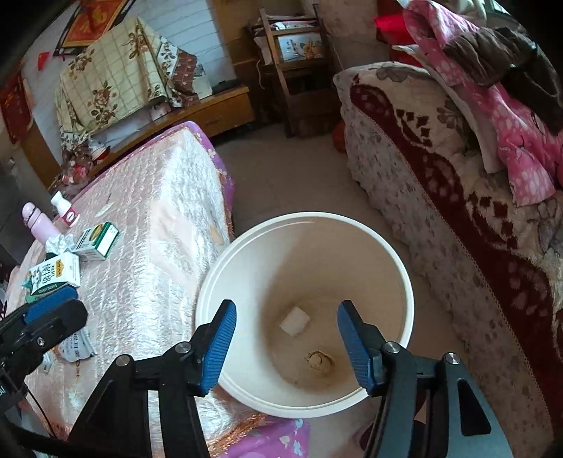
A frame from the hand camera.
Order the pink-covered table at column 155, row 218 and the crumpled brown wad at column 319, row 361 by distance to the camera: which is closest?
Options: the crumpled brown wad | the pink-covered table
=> the pink-covered table
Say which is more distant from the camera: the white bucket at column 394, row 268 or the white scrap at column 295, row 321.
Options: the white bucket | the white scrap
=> the white scrap
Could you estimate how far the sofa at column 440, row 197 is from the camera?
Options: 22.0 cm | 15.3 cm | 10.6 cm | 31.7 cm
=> 31.7 cm
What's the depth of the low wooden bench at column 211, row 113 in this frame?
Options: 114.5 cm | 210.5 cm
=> 114.5 cm
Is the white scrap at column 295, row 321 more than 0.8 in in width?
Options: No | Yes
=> Yes
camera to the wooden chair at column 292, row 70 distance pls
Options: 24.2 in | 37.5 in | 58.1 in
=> 37.5 in
